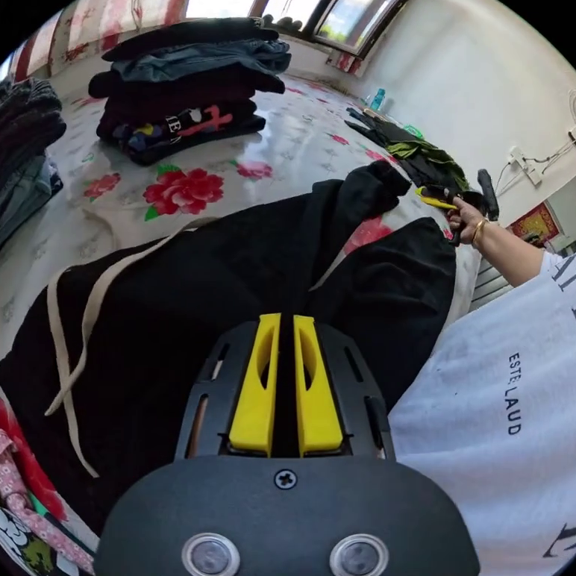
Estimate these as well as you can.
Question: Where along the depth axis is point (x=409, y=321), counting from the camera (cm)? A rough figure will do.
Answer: 38 cm.

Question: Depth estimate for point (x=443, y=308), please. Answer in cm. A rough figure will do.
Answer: 43 cm.

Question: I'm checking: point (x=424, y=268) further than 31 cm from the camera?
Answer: Yes.

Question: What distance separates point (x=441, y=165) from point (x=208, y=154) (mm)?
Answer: 1088 mm.

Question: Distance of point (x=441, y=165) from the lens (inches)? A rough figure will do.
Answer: 32 in.

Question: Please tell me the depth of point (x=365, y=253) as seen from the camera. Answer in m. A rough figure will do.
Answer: 0.40 m.

